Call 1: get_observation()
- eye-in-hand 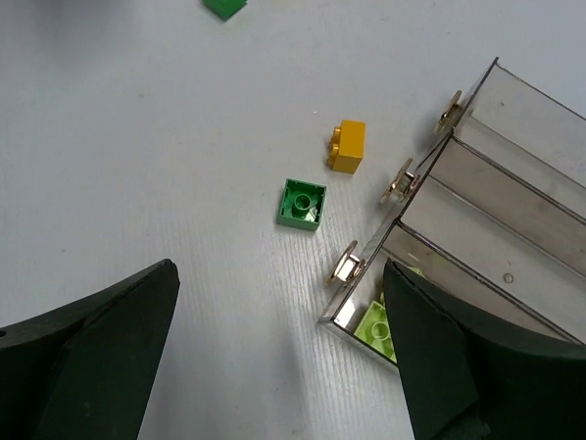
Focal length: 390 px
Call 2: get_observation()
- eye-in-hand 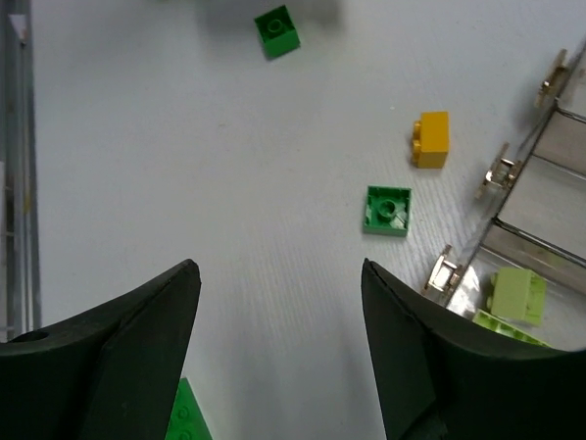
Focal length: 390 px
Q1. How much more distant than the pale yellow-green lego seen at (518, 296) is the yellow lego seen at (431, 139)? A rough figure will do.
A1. 4 cm

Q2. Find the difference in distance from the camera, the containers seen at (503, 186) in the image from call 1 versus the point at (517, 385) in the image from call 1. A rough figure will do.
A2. 22 cm

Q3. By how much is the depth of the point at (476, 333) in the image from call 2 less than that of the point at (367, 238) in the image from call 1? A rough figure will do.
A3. 23 cm

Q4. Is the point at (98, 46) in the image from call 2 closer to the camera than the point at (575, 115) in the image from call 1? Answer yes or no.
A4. no

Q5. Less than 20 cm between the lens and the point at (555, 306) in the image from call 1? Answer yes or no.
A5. no

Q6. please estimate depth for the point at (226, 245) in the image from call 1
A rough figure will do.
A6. 30 cm

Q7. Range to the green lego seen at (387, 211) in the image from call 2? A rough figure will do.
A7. 29 cm

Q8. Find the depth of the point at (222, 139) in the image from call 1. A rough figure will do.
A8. 33 cm

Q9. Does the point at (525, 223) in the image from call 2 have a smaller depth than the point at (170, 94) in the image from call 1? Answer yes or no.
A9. yes

